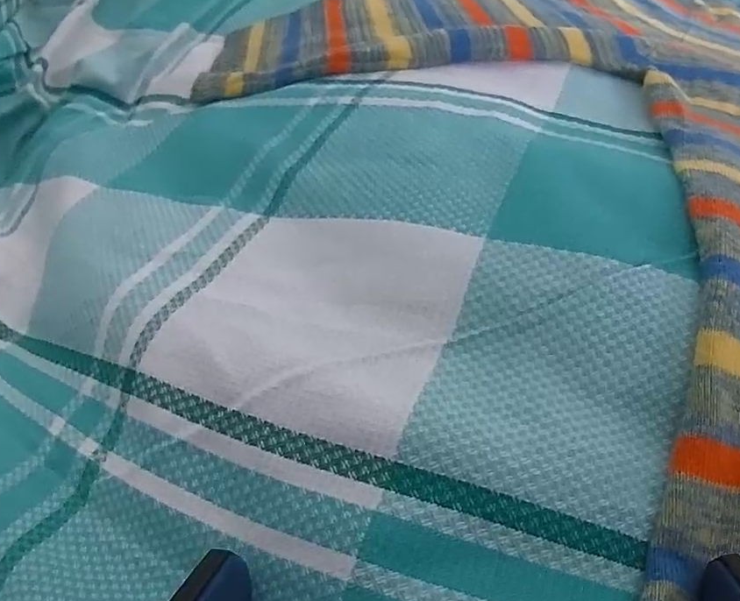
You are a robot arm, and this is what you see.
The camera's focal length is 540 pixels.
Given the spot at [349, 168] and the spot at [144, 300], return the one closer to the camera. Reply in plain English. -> The spot at [144, 300] is nearer the lens.
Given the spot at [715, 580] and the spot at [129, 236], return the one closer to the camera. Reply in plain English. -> The spot at [715, 580] is nearer the lens.
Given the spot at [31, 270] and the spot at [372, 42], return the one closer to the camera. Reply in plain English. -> The spot at [31, 270] is nearer the lens.
